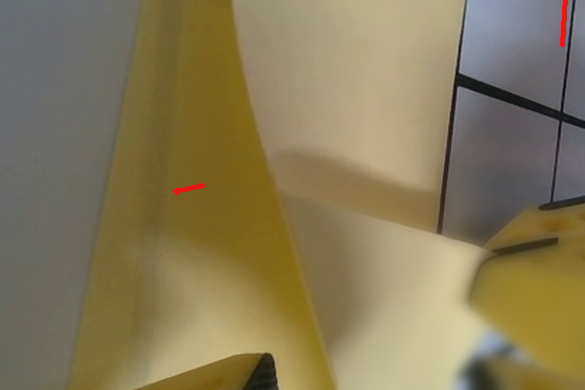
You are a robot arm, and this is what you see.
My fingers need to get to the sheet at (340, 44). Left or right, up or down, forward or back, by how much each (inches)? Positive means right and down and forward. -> -0.3, -1.6, 2.5
